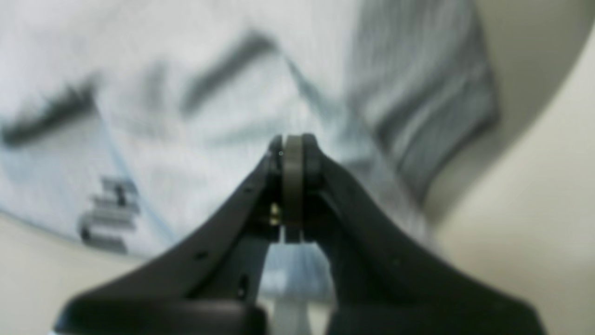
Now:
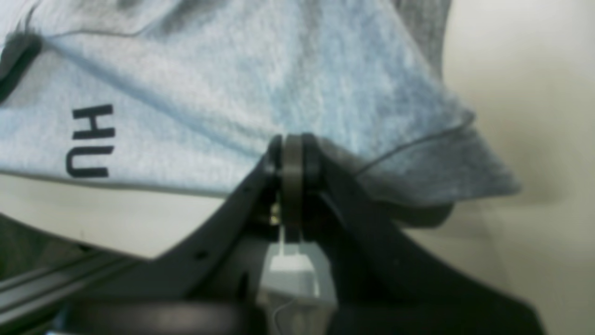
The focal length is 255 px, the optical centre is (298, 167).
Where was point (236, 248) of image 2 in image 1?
on the gripper
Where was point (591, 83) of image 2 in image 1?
out of view
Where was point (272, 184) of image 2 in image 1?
on the gripper
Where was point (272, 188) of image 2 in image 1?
on the gripper
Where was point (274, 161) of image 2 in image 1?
on the gripper
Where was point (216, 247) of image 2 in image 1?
on the gripper
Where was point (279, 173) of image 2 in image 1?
on the gripper
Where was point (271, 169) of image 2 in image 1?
on the gripper
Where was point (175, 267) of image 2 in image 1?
on the gripper
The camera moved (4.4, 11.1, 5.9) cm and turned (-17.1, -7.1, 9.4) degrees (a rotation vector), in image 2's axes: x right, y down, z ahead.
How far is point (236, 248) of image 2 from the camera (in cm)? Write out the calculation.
Same point in image 1: it moves with the camera, so can't triangulate
Depth ~ 6.5 cm
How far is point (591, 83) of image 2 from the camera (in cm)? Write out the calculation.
Same point in image 1: out of view, so can't triangulate
Depth ~ 8.3 cm
